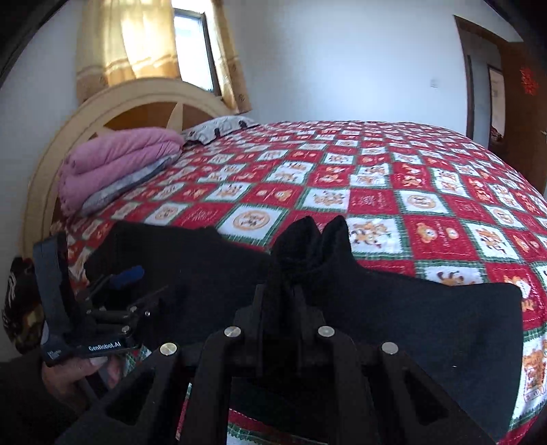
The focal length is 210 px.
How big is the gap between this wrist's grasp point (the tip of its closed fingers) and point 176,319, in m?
0.110

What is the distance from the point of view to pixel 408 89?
1.445 m

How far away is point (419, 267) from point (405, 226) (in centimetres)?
7.8

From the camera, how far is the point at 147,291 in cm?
21.3

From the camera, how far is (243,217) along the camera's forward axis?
31.2 centimetres

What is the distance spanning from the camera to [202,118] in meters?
1.340

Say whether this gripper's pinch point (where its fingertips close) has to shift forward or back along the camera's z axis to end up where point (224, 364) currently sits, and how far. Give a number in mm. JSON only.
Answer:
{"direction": "back", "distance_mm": 70}

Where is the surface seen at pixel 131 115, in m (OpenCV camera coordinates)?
(-0.805, -0.669, 0.823)

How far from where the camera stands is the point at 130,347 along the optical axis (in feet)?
0.373

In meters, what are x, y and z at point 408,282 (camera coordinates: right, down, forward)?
(0.117, 0.042, 0.156)

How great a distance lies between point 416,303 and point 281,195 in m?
0.275

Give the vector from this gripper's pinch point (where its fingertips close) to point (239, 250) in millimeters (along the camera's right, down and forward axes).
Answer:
(-40, -21, 93)

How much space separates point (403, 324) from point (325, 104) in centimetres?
233.1

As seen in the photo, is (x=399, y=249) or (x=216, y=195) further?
(x=216, y=195)

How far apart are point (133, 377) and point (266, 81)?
2576mm

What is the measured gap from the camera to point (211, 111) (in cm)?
139.8

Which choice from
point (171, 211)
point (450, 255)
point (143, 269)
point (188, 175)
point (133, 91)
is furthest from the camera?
point (133, 91)

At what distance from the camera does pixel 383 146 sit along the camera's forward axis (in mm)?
579

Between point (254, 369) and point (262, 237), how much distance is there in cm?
21.2

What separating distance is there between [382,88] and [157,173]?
2178 millimetres

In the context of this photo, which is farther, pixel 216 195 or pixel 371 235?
pixel 216 195

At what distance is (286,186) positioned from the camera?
392 mm

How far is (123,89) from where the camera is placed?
703 mm

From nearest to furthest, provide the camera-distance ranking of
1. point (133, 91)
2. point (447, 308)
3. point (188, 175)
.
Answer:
point (447, 308) → point (188, 175) → point (133, 91)

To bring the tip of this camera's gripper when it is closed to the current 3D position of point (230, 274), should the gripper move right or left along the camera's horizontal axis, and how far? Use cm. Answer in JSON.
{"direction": "left", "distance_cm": 4.6}

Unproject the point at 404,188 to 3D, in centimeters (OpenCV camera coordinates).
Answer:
(23.7, -8.6, 32.9)

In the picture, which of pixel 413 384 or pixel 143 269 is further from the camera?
pixel 143 269
